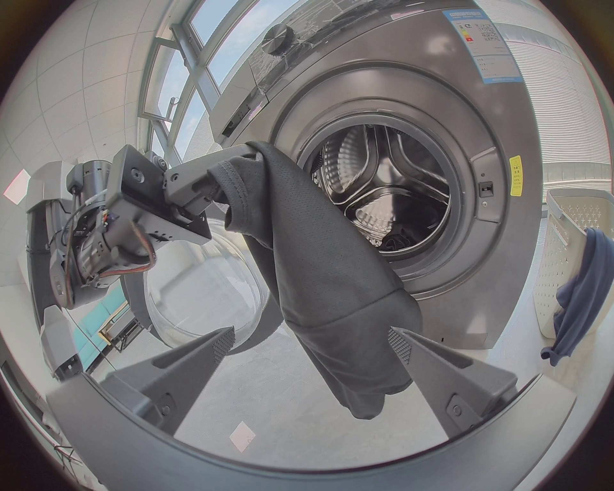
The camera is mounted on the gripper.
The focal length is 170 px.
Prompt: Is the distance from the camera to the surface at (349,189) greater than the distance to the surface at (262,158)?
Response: Yes.

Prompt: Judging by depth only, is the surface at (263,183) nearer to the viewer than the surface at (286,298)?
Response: Yes.

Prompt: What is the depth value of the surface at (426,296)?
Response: From where the picture was taken, the surface at (426,296) is about 30.3 cm away.

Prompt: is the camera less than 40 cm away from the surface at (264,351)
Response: No.

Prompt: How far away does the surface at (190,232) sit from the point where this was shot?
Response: The camera depth at the surface at (190,232) is 11.9 cm.

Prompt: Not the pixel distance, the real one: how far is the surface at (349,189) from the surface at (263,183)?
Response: The 3D distance between the surface at (349,189) and the surface at (263,183) comes to 53.8 cm.

